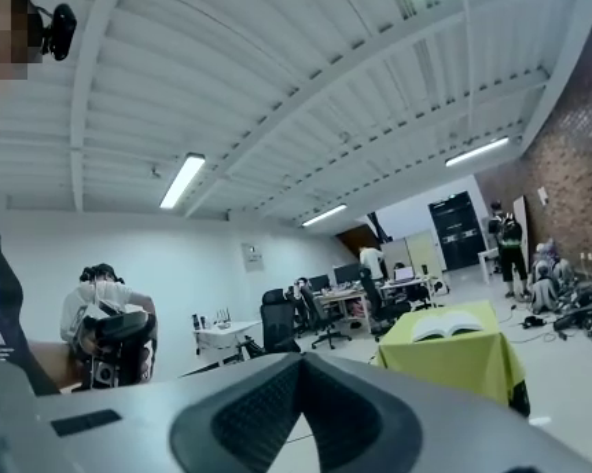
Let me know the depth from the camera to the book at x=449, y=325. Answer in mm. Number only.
682
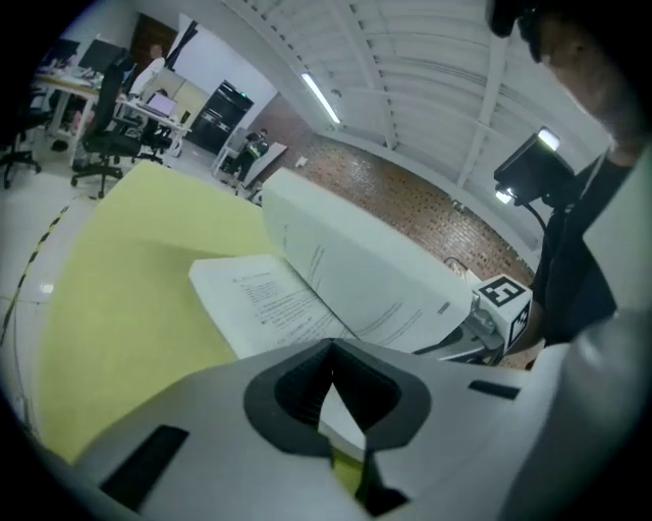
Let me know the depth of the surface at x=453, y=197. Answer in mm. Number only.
1774
